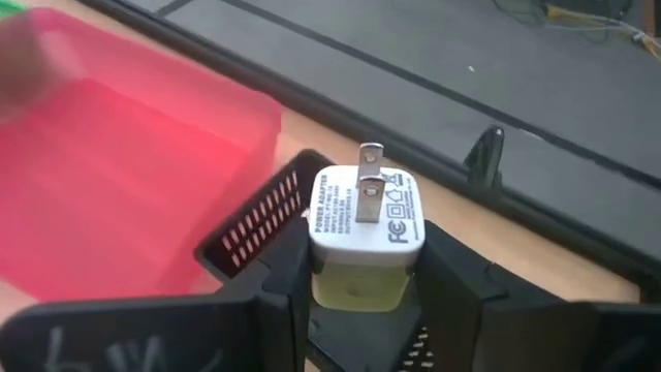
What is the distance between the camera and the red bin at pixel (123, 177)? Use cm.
28 centimeters
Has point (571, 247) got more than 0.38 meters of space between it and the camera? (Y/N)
N
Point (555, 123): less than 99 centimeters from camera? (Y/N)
N
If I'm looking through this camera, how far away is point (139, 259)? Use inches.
9 inches
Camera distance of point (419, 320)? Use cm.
8 centimeters
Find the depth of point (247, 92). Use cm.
27 centimeters
